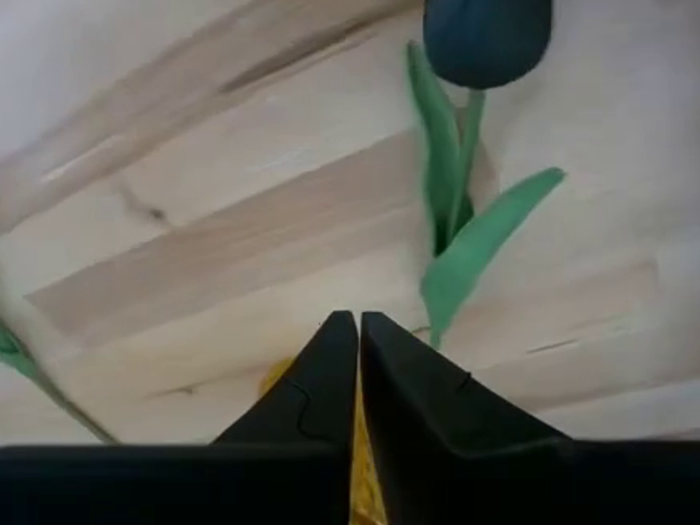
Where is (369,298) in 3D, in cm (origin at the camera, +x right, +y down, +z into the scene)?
(0.8, 1.6, 23.6)

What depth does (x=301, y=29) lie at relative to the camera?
0.159m

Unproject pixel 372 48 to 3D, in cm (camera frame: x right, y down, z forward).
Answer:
(0.7, -6.7, 16.3)

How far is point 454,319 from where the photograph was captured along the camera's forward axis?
9.46 inches

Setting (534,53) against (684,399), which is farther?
(684,399)

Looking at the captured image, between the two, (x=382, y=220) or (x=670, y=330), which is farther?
(x=670, y=330)

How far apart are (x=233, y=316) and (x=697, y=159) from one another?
19.6 centimetres

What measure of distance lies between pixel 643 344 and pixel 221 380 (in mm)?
208

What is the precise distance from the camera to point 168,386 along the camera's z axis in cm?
28.8

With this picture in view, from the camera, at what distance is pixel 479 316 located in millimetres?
238

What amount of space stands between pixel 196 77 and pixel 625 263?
0.585 feet

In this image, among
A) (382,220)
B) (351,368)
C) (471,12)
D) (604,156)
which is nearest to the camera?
(351,368)

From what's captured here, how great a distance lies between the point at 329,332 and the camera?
0.092 meters

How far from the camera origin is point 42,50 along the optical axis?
16.6 centimetres

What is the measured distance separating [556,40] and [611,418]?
20.5 cm

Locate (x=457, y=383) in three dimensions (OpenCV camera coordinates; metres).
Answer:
(0.015, 0.017, 0.075)

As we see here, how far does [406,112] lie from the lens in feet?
0.580

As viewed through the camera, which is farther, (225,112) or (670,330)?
(670,330)

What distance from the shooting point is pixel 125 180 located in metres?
0.199

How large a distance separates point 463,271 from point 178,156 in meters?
0.113

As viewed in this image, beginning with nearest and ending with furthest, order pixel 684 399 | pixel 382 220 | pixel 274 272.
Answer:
1. pixel 382 220
2. pixel 274 272
3. pixel 684 399

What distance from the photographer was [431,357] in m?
0.084

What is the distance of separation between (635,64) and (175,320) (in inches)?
8.46
